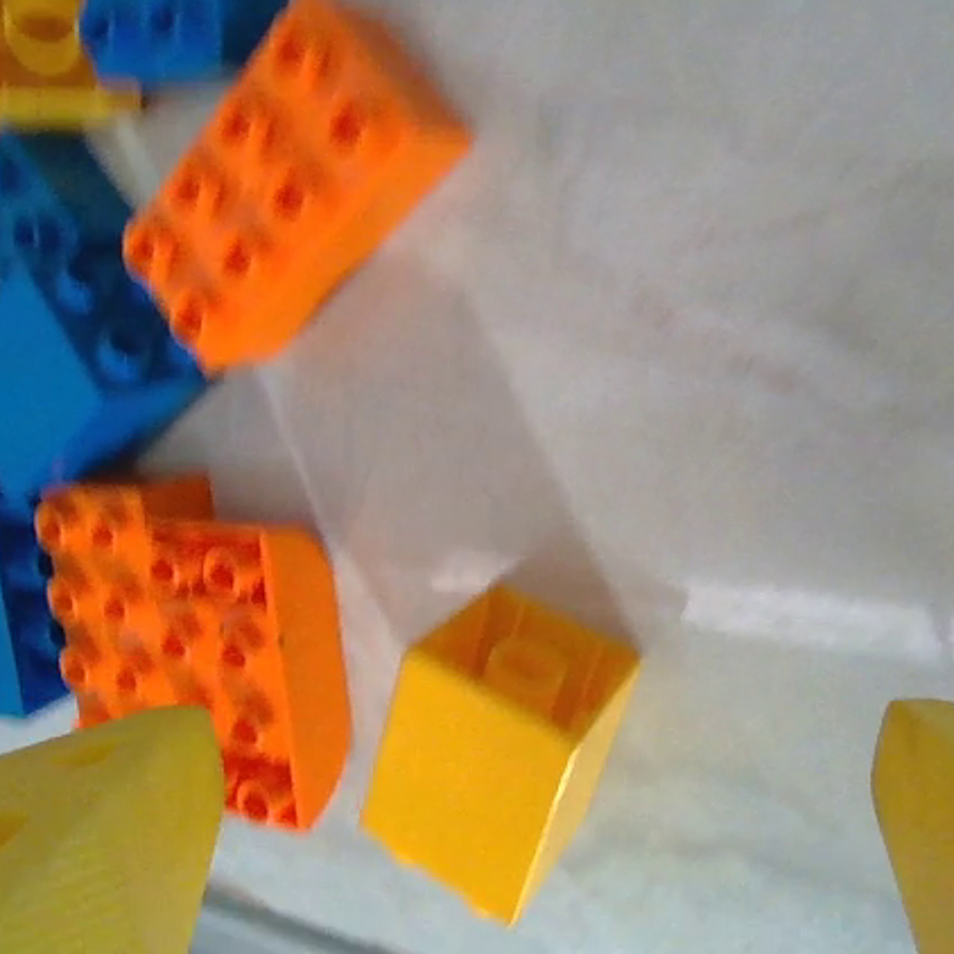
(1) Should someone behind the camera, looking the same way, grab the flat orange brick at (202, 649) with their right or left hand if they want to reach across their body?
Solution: right
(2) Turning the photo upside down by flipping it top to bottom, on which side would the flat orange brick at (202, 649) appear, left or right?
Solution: left
